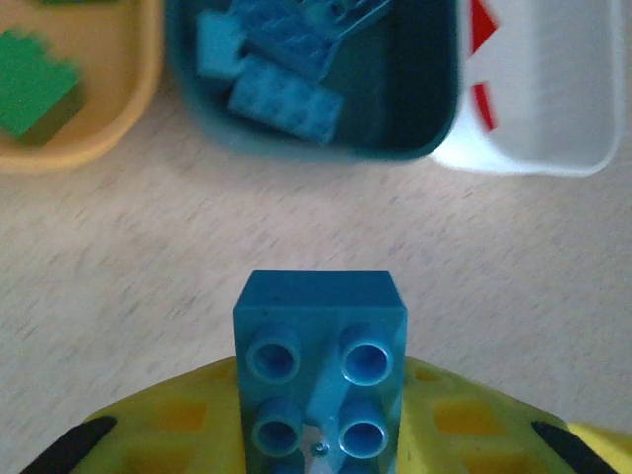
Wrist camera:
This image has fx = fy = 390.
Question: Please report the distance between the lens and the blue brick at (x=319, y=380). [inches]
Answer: approximately 2.7 inches

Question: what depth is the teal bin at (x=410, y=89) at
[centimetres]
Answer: approximately 25.5 centimetres

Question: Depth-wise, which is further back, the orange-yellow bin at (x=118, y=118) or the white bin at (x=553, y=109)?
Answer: the white bin

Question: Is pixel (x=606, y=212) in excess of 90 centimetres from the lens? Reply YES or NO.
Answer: NO

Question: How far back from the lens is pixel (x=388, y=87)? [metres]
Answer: approximately 0.272 metres

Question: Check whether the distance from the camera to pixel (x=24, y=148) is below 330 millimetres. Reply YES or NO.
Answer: YES

